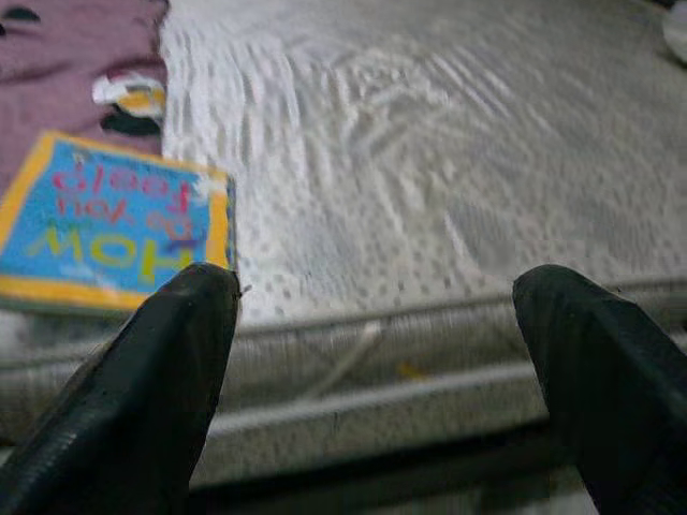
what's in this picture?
A blue and yellow book lies upside down on a pale patterned sheet next to some purple fabric, with two dark gripper fingers in front.

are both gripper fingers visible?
Yes, both can be seen near the bottom corners.

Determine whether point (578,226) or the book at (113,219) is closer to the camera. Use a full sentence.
Between point (578,226) and the book at (113,219), the one closer to the camera is the book at (113,219).

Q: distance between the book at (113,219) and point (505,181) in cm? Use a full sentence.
The distance from the book at (113,219) to point (505,181) is 39 centimeters.

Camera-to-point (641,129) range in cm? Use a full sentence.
Along the camera's viewing axis, point (641,129) is 62 centimeters out.

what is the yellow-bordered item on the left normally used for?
reading

